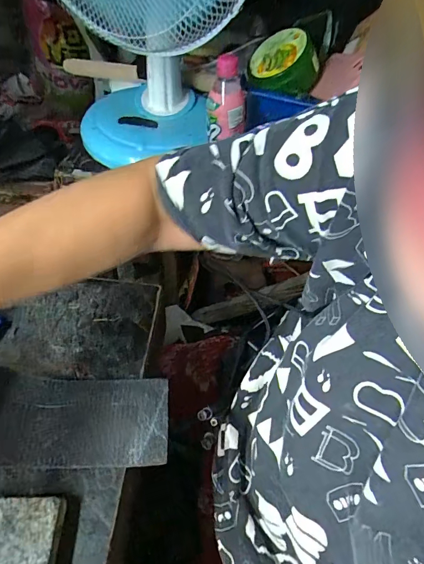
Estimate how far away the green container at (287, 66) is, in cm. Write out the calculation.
Endpoints: (247, 65), (320, 65)
Actual size ≈ 11.4 cm
Apparent size = 320 − 247 = 73 px
Focal length ≈ 380 px
Distance from the camera = focal length × actual size / apparent size = 380 × 11.4 / 73 = 59.3 cm
